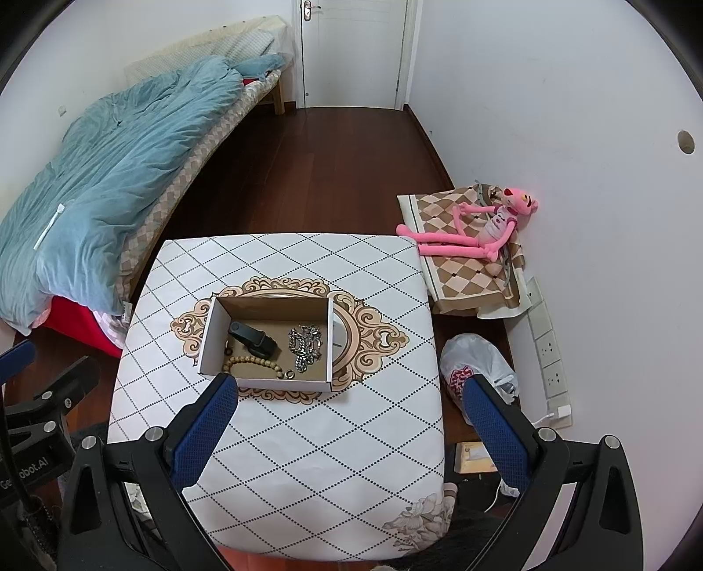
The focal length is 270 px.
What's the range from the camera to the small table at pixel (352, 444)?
~338 millimetres
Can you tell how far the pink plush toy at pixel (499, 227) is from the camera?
~705 millimetres
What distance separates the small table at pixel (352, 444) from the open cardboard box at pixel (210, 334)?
~252 millimetres
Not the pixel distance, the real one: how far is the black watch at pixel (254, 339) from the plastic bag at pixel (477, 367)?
~609 millimetres
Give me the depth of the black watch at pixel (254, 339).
~362 millimetres
